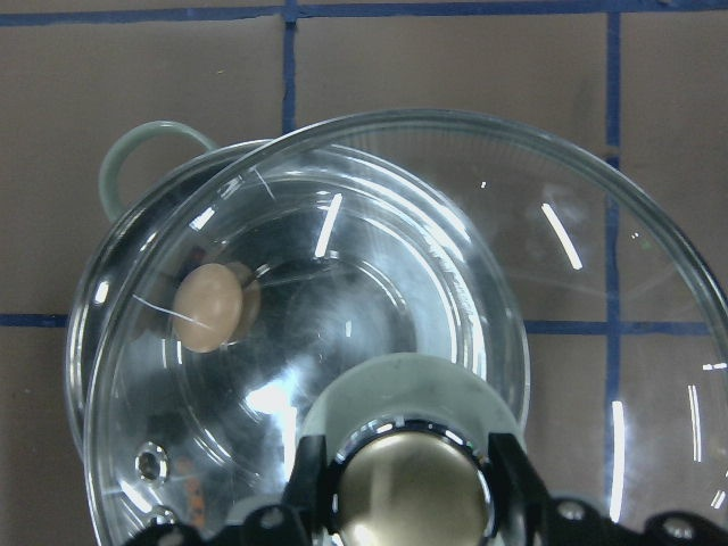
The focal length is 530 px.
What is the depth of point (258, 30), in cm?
40.4
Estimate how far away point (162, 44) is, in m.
0.41
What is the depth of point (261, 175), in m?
0.21
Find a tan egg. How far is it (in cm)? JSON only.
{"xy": [208, 298], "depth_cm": 23.6}
